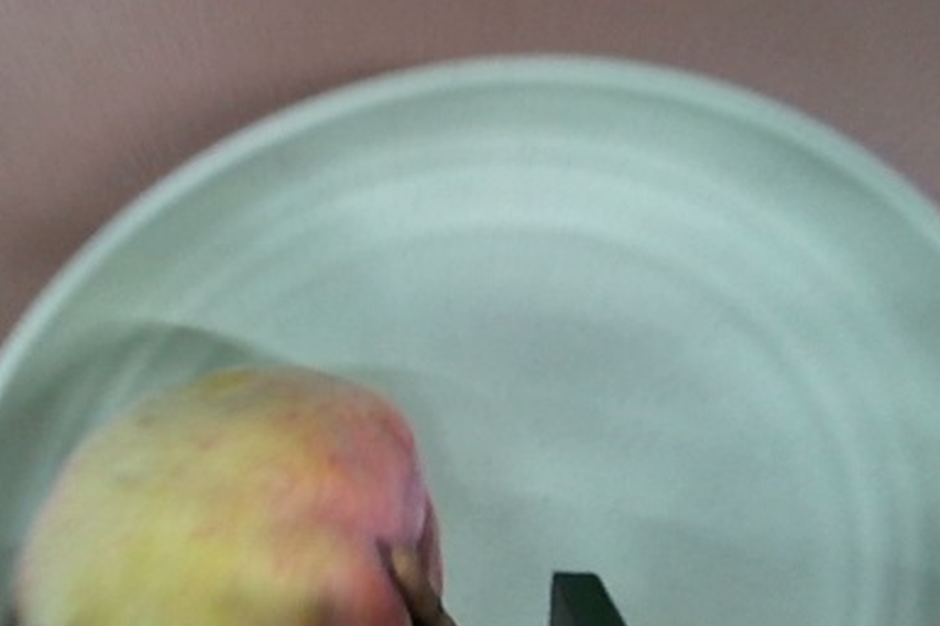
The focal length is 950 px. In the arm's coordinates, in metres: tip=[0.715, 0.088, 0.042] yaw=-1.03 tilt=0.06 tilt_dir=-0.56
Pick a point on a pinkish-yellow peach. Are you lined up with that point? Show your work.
Pinkish-yellow peach: pixel (236, 600)
Spot straight below the gripper: (279, 592)
Offset right in the picture ~ -0.006 m
Offset up in the picture ~ 0.009 m
Picture right, in the arm's axes = (cos(yaw), sin(yaw)) = (cos(-1.03), sin(-1.03)) = (0.515, -0.857)
Picture up, in the arm's axes = (-sin(yaw), cos(yaw)) = (0.857, 0.515)
Move = offset right * picture right + offset up * picture up = -0.006 * (0.515, -0.857) + 0.009 * (0.857, 0.515) = (0.005, 0.010) m
New position = tip + move = (0.715, 0.088) + (0.005, 0.010) = (0.720, 0.098) m
Length of the move = sqrt(0.005**2 + 0.010**2) = 0.011 m
Lined up (within 0.02 m)? 0.011 < 0.02, so yes
